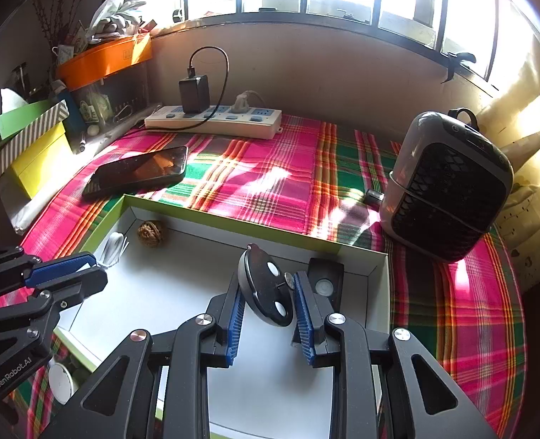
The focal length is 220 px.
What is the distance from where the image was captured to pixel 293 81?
0.39 metres

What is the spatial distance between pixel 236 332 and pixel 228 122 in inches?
12.34

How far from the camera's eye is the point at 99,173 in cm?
24.9

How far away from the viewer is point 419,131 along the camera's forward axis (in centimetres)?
13.4

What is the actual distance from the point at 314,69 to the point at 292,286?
16.49 inches

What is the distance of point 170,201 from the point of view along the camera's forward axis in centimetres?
22.5

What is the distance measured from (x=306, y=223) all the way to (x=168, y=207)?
130mm

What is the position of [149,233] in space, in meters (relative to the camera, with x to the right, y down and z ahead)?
(-0.102, 0.012, 0.166)

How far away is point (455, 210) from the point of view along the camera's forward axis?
0.446 ft

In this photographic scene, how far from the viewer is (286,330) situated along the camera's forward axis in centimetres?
14.2

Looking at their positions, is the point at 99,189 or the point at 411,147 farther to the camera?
the point at 99,189

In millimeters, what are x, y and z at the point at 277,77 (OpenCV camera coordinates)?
(16, -295, 388)

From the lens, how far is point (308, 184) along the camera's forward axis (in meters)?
0.25

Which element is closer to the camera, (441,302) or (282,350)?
(282,350)

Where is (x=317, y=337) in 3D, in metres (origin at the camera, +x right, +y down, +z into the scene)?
(0.018, 0.044, 0.072)

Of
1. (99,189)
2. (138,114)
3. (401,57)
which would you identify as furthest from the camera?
(138,114)

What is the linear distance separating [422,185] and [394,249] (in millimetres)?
75

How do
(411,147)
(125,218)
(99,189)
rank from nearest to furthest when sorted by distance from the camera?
(411,147) < (125,218) < (99,189)

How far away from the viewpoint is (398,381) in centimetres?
4.7

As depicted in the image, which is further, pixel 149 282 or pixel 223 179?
pixel 223 179

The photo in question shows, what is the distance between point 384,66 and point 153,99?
1.871ft

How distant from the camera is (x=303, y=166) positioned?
27.8 centimetres

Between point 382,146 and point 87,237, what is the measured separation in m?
0.47
